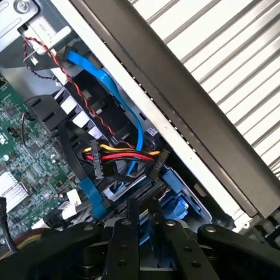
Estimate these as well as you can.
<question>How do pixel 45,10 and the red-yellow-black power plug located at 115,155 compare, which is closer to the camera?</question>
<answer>The red-yellow-black power plug located at 115,155</answer>
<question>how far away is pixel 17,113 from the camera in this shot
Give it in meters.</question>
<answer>0.312 m</answer>
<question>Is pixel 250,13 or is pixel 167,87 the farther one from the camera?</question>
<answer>Pixel 250,13</answer>
